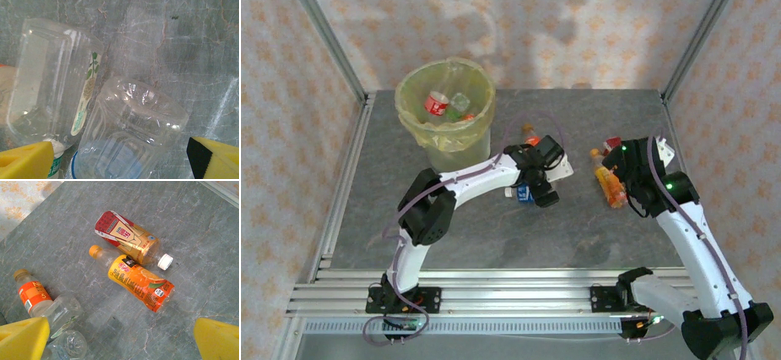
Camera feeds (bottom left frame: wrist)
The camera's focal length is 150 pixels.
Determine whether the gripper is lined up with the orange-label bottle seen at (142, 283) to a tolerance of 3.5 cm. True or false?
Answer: False.
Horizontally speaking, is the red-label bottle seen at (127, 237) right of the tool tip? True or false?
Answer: True.
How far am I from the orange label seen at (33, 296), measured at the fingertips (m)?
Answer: Right now, the orange label seen at (33, 296) is 0.330 m from the gripper tips.
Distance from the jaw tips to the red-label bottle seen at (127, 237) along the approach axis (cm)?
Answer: The fingertips would come level with the red-label bottle seen at (127, 237) after a forward move of 22.6 cm.
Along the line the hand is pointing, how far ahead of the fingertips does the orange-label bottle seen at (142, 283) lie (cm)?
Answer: Along where the gripper points, the separation between its tips and the orange-label bottle seen at (142, 283) is 16.0 cm.
